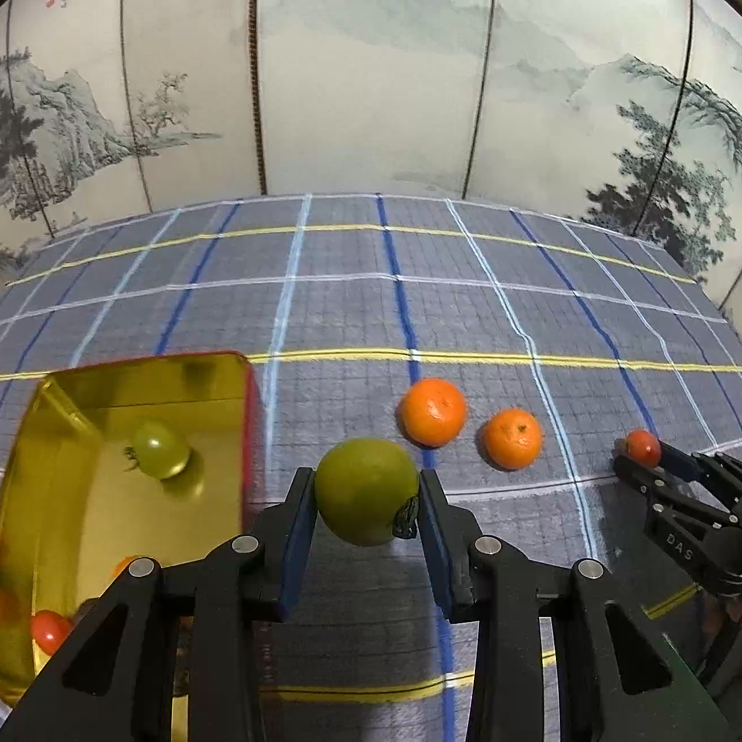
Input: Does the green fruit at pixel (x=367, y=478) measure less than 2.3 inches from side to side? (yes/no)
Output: Yes.
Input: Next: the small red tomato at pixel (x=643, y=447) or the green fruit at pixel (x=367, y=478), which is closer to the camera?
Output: The green fruit.
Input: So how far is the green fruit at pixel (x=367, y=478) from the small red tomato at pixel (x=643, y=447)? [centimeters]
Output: 21.8 centimeters.
